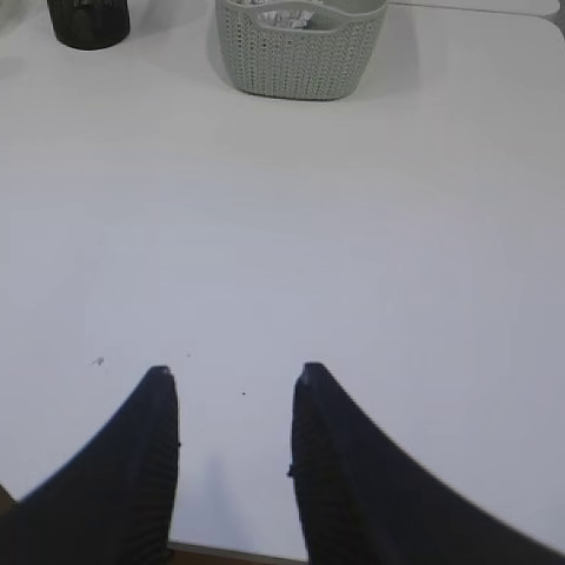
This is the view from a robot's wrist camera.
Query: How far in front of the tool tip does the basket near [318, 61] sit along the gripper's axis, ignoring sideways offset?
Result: 42.7 centimeters along the approach axis.
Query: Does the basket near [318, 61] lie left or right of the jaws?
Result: Easy: right.
